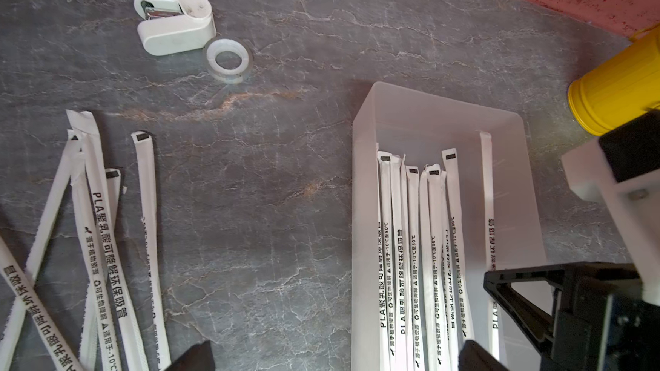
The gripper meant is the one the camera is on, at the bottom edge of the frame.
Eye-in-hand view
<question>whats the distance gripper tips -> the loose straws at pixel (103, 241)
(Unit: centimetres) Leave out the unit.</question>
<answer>19.7</answer>
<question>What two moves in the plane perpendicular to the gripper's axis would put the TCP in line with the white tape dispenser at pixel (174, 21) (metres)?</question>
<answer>left: 0.143, up: 0.127</answer>
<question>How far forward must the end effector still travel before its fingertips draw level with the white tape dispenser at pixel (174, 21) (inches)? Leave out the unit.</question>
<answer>8.4</answer>
